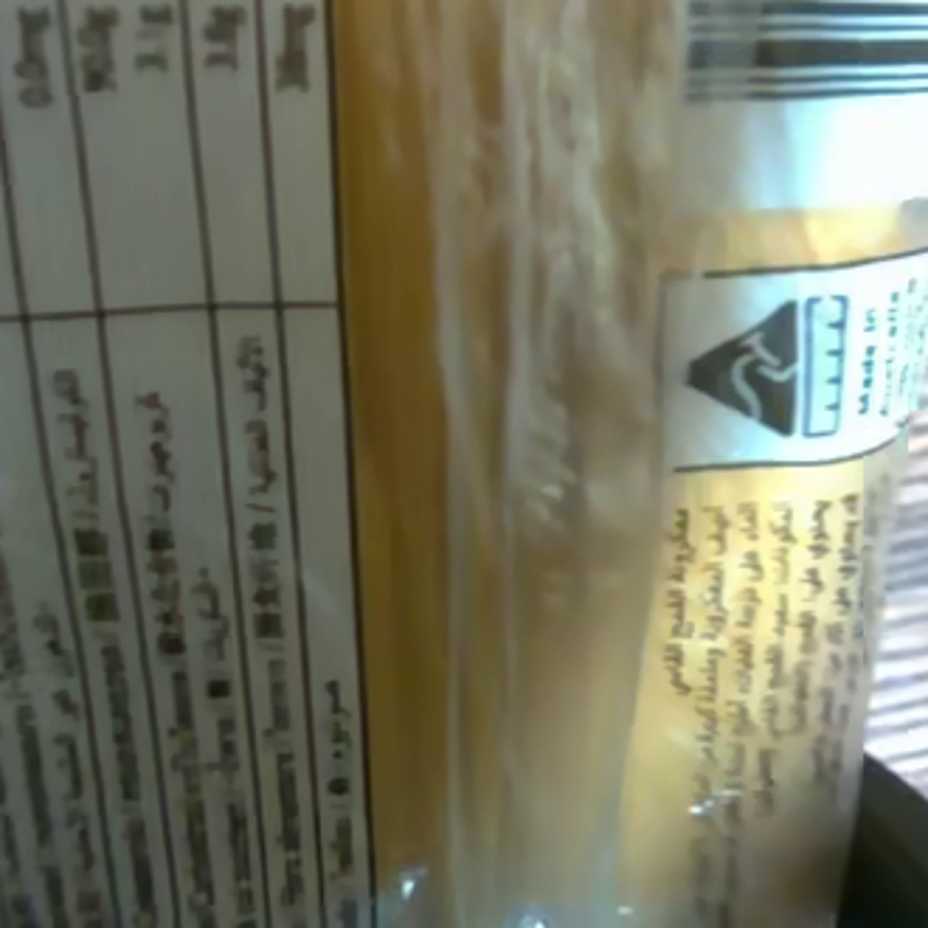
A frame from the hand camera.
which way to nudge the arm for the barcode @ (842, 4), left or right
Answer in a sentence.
Relative to the gripper, the barcode @ (842, 4) is on the right.
